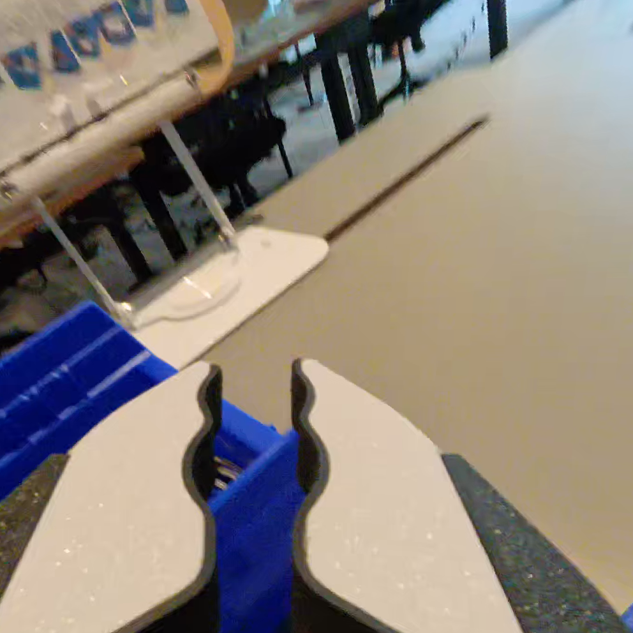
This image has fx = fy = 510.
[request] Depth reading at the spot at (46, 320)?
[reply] 268.6 cm.
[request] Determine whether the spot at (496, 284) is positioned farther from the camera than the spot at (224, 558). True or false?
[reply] True.
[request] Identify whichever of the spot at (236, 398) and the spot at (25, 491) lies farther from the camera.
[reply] The spot at (236, 398).
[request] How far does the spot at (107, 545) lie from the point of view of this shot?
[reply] 6.9 cm.
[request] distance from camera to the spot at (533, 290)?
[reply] 36.6 cm.
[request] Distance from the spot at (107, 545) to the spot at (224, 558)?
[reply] 11.1 cm.
